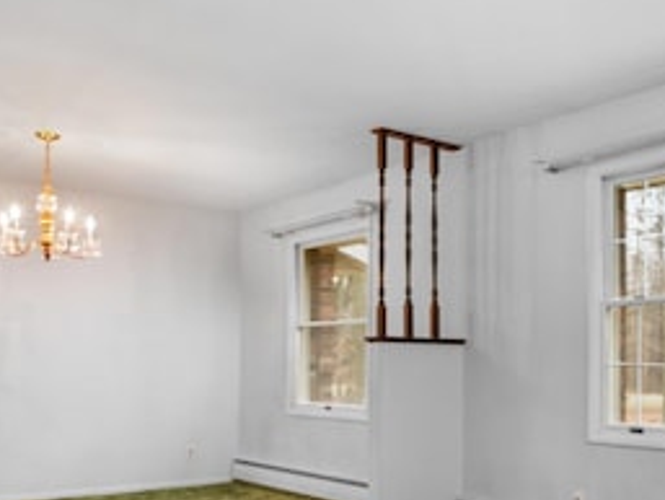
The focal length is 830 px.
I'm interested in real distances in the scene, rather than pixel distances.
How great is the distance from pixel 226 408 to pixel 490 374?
384 cm

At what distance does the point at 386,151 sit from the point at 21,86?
2257 millimetres

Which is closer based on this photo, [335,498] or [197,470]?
[335,498]

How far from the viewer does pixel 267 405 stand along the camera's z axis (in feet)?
26.9

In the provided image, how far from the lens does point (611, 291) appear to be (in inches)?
190

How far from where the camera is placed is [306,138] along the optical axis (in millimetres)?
6128

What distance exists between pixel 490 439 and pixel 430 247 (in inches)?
60.7

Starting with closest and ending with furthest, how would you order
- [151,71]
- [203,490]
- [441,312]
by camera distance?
1. [151,71]
2. [441,312]
3. [203,490]

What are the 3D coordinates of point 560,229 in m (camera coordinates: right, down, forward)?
(1.44, -0.14, 5.13)

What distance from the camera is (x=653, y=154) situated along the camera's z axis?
179 inches

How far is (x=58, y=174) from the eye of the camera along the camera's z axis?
7.63 metres

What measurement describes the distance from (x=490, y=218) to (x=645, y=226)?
4.04 ft

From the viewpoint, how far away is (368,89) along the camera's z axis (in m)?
5.02

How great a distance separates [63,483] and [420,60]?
5.24 meters

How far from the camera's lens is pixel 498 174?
5680 millimetres

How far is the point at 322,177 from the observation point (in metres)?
7.24

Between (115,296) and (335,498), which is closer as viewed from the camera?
(335,498)

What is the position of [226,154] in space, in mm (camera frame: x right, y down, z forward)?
(-726, -682, 6671)

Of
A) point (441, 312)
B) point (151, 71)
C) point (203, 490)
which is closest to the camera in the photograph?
point (151, 71)

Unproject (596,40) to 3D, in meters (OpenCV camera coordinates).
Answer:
(1.30, -1.03, 4.05)

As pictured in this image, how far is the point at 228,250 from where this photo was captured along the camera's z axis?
29.1ft

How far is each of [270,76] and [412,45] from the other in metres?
0.95
